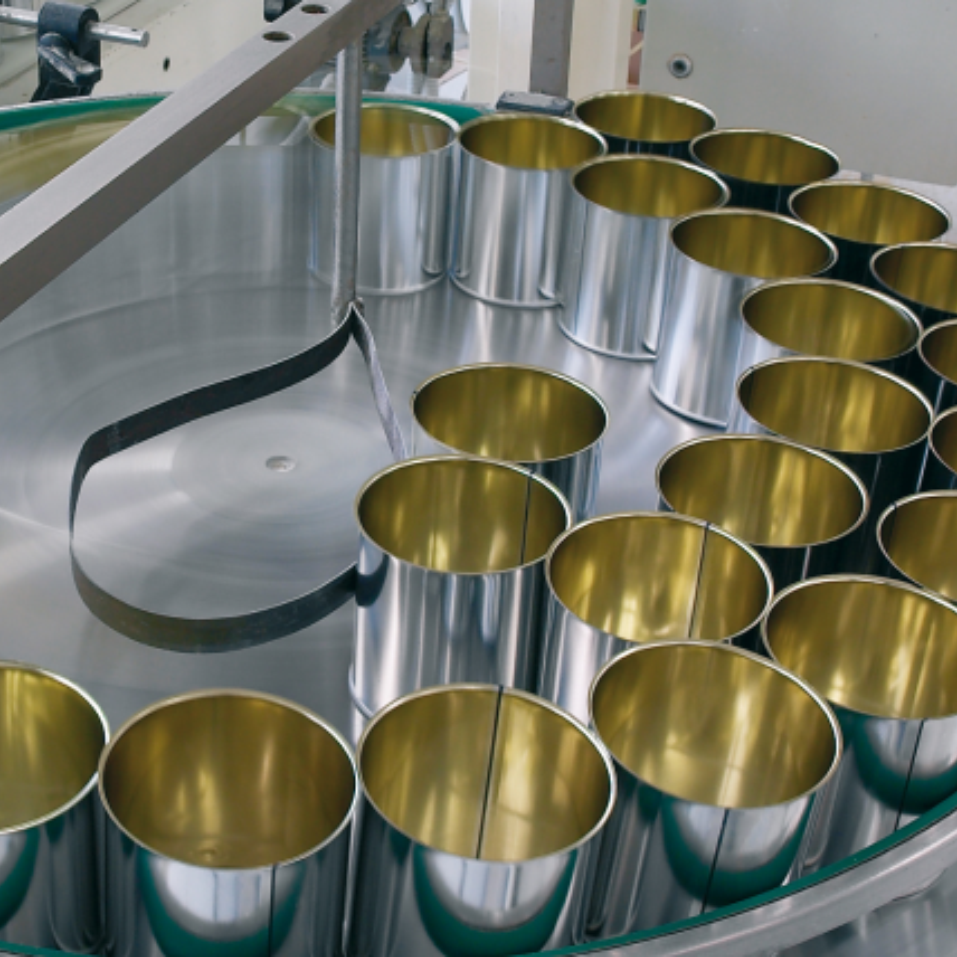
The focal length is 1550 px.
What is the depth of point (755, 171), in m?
1.14
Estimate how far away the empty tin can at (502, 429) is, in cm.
93.2
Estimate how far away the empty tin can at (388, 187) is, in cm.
110.7
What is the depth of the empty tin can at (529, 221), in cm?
108.8
